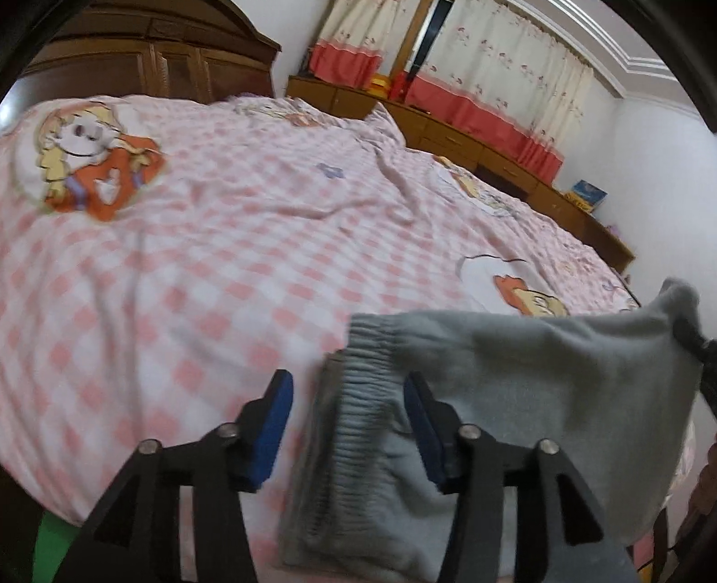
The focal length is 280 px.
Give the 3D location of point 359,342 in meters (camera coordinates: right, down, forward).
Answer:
(0.000, 0.027, 0.144)

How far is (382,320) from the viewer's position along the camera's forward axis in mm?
151

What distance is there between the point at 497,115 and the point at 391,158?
2148 millimetres

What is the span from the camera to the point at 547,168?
84.37 inches

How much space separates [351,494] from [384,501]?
1.6 centimetres

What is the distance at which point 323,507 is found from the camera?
0.107 metres

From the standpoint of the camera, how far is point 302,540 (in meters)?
0.095

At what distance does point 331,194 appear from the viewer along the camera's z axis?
39.4 cm

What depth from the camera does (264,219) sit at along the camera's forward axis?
29.2cm

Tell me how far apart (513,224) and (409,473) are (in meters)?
0.703

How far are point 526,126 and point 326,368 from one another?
116.64 inches

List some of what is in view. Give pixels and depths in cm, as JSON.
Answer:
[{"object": "pink checked bed", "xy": [222, 277], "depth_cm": 18.3}, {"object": "ribbed waistband", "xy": [358, 404], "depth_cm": 12.7}, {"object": "low wooden cabinet", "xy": [472, 141], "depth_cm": 191.6}]

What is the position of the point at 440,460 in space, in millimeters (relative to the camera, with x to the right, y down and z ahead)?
(24, 48, 66)

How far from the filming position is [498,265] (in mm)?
442

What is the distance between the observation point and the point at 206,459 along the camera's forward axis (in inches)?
2.27

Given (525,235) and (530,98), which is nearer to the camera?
(525,235)

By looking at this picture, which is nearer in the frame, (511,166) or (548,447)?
(548,447)

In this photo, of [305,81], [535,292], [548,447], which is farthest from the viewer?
[305,81]
